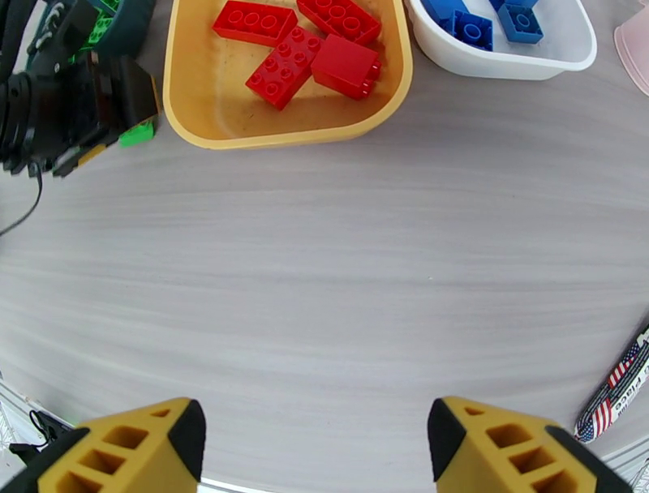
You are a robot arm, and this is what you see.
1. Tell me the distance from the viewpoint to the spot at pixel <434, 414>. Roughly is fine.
approximately 9 centimeters
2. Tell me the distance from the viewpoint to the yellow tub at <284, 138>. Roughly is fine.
approximately 19 centimeters
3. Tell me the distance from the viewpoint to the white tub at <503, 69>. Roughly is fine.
approximately 19 centimeters
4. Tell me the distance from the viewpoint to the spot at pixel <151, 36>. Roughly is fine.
approximately 26 centimeters
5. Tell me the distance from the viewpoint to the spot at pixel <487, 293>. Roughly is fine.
approximately 24 centimeters
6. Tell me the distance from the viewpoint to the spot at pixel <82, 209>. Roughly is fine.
approximately 28 centimeters
